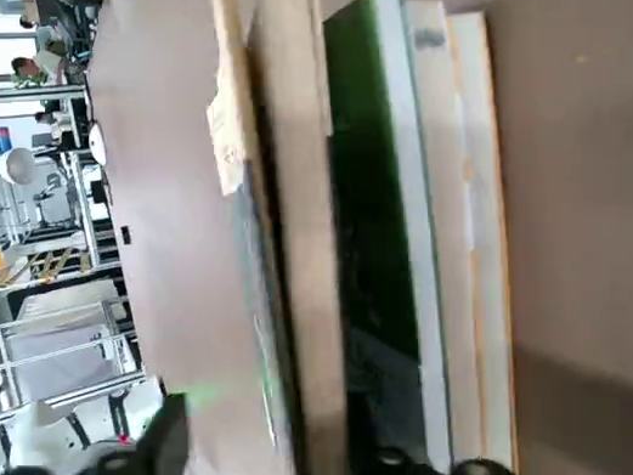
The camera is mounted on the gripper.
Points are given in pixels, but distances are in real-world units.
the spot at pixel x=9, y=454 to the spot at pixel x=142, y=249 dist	589 millimetres
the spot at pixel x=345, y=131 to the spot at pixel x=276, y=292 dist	73 millimetres
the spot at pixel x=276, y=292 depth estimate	110 millimetres
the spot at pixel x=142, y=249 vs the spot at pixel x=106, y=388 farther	the spot at pixel x=106, y=388
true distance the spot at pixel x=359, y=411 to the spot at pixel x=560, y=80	111 millimetres
